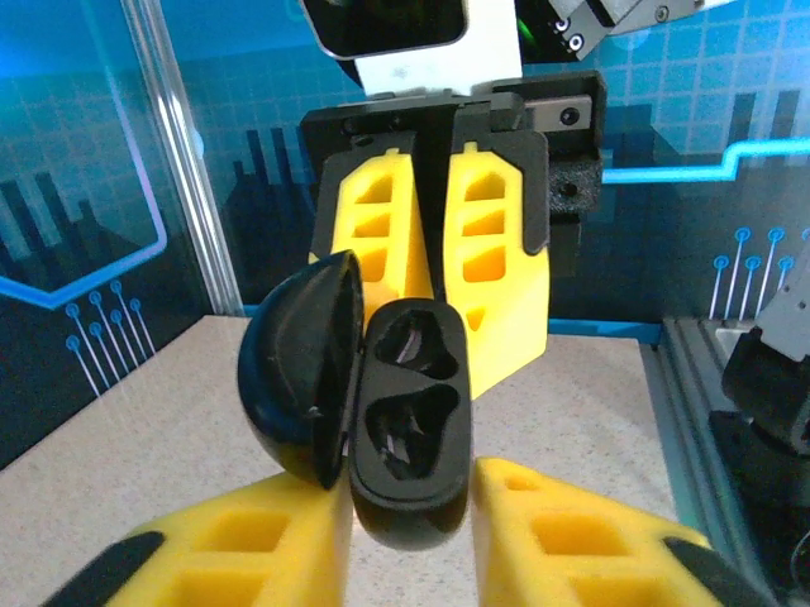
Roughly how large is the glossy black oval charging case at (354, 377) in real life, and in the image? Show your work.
Actual span ≈ 4.1 cm
Edges: (260, 305), (470, 466)
Span in the image = √((470 − 260)² + (466 − 305)²) = 265 px
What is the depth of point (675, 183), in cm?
61.9
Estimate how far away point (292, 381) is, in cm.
6.7
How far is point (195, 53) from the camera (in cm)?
72.7
